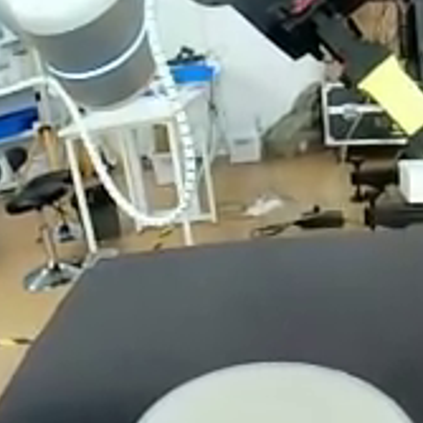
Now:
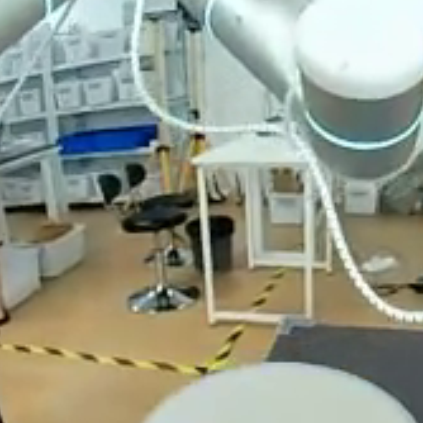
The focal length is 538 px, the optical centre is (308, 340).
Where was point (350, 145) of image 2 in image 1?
[76, 77]
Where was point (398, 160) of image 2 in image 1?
[135, 79]
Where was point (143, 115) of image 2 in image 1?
[22, 99]
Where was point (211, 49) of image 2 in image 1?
hidden
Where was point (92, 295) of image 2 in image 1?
out of view
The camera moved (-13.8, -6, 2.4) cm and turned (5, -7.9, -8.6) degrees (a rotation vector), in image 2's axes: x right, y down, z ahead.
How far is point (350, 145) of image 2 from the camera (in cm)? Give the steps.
In image 1: (76, 77)
Lens distortion: too large to triangulate
Depth ≈ 40.0 cm
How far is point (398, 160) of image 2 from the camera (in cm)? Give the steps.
In image 1: (135, 79)
Lens distortion: too large to triangulate
Depth ≈ 43.5 cm
